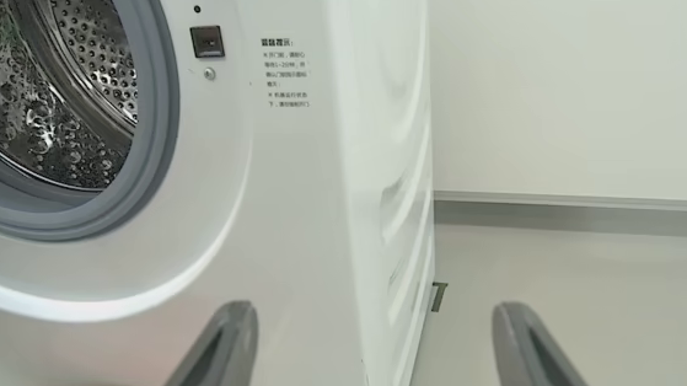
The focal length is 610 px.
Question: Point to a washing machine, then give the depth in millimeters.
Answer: (302,191), 469 mm

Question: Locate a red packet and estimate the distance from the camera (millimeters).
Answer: I don't see the red packet anywhere in the frame.

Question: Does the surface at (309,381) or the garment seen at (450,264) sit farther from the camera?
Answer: The camera can't see the garment from here.

